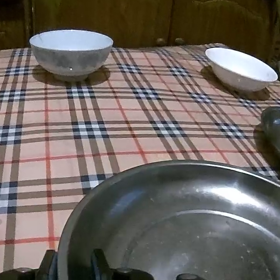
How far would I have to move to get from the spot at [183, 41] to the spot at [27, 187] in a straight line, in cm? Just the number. 70.1
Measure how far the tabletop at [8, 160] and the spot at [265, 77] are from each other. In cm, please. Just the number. 50.6
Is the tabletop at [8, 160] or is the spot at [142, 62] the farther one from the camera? spot at [142, 62]
